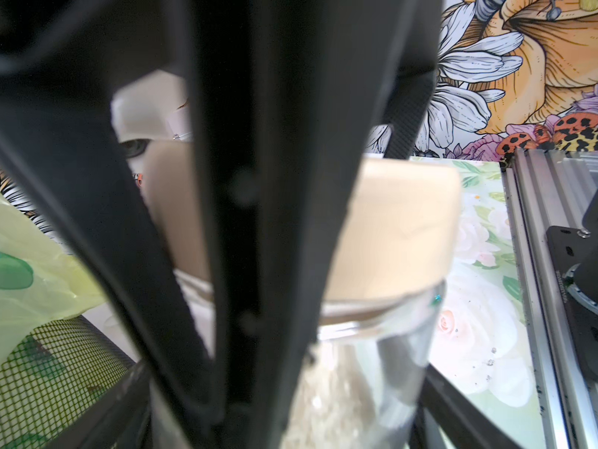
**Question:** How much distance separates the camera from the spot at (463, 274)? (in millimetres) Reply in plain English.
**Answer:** The spot at (463, 274) has a depth from the camera of 359 millimetres.

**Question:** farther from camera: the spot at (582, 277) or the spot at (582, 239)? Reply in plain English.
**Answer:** Of the spot at (582, 277) and the spot at (582, 239), the one with the larger depth is the spot at (582, 239).

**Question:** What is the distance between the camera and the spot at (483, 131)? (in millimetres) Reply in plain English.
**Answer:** The photo places the spot at (483, 131) at a depth of 530 millimetres.

